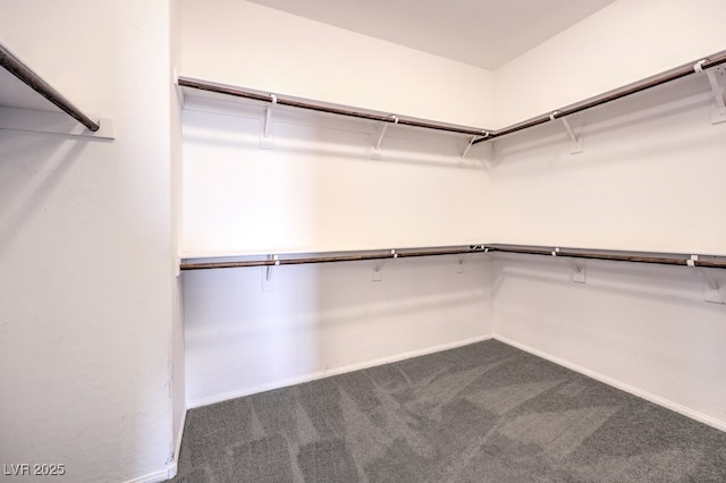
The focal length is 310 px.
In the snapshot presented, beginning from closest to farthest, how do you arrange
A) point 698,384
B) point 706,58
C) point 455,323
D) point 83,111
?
1. point 83,111
2. point 706,58
3. point 698,384
4. point 455,323

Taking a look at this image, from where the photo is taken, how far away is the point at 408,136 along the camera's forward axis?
2541 mm

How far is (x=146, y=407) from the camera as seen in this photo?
1353 millimetres

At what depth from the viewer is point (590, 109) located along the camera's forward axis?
2098 millimetres

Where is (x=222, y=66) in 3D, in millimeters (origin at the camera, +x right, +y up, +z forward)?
(-879, 1099, 1938)

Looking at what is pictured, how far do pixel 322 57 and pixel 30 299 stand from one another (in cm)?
211

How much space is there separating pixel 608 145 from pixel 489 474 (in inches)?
85.8

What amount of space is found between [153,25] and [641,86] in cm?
244

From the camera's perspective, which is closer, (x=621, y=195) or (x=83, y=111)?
(x=83, y=111)

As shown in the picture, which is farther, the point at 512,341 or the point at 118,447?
the point at 512,341

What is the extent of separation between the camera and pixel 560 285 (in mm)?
2469

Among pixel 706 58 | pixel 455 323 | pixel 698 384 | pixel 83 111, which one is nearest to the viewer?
pixel 83 111

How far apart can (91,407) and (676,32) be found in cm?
355

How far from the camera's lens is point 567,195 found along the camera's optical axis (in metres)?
2.39

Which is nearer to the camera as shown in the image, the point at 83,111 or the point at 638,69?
the point at 83,111

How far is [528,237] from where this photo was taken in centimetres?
268

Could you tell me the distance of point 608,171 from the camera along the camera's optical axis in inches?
84.3

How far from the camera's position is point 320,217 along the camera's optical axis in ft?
7.34

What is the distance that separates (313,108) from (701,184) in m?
2.28

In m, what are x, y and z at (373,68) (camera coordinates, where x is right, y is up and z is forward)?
(0.08, 1.35, 2.41)

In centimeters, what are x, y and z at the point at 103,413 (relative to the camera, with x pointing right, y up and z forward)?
(-108, -72, 129)

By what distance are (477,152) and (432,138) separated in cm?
55

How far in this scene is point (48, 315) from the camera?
47.5 inches
